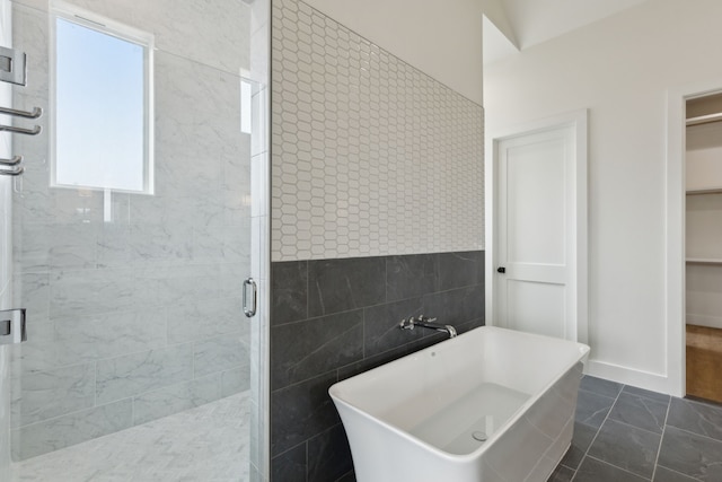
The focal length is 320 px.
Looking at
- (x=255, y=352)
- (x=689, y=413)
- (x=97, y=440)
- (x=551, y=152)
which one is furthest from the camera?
(x=551, y=152)

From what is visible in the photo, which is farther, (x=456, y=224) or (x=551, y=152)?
(x=551, y=152)

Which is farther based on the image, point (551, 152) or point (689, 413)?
point (551, 152)

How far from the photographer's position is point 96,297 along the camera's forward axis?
1.93m

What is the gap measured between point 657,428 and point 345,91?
8.99ft

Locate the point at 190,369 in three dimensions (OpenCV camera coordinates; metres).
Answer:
(-1.20, 0.90, 2.23)

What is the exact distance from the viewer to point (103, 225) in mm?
1944

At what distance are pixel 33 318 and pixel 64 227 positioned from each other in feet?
1.65

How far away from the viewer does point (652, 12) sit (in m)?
2.45

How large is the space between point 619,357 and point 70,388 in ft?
12.6

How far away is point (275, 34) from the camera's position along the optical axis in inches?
50.1

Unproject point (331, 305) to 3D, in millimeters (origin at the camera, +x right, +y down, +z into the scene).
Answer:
(-136, 293, 1447)

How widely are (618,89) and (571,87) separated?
0.35m

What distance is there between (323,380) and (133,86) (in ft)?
7.00

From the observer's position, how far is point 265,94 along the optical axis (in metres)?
1.26

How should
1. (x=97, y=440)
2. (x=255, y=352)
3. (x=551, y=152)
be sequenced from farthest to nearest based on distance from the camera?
(x=551, y=152) → (x=97, y=440) → (x=255, y=352)

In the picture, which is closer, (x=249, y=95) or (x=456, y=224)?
(x=249, y=95)

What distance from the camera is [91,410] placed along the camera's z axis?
1852mm

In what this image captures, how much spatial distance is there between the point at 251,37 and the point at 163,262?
1.60m

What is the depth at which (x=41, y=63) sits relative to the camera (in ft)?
5.36

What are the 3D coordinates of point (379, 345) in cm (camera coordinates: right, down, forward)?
(10, 55, 168)

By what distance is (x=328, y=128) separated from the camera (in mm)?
1452

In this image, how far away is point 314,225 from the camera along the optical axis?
4.57ft
